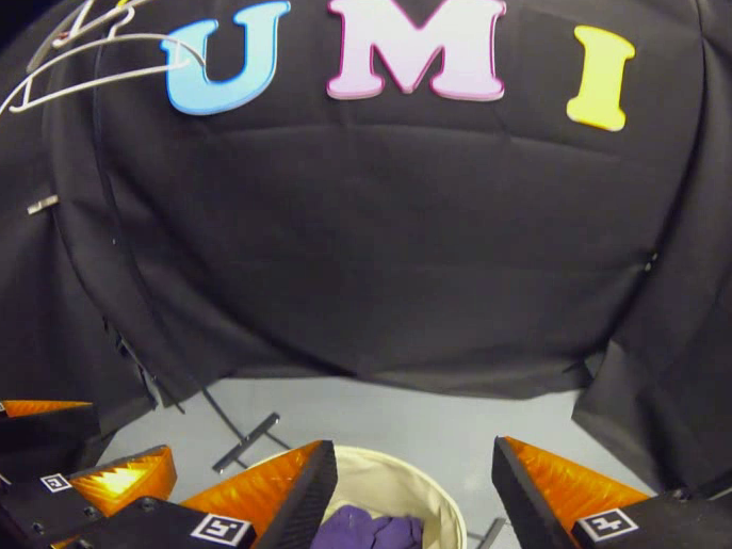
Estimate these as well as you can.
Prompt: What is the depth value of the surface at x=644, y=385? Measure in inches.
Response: 28.8 in

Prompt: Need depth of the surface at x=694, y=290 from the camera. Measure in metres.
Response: 0.580 m

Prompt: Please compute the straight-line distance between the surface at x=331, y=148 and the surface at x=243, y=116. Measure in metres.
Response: 0.220 m

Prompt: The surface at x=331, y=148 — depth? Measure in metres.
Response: 0.663 m

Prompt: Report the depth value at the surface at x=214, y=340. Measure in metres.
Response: 1.087 m

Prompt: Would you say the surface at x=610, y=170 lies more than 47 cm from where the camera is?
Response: yes

